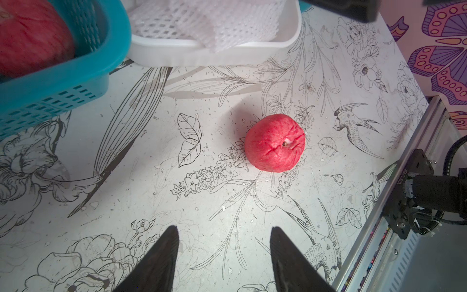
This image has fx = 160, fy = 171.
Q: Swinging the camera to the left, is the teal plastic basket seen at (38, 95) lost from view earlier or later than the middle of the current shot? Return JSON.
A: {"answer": "later"}
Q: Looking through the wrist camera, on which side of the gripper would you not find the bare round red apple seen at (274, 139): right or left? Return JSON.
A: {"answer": "left"}
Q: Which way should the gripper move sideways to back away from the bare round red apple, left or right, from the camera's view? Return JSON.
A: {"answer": "left"}
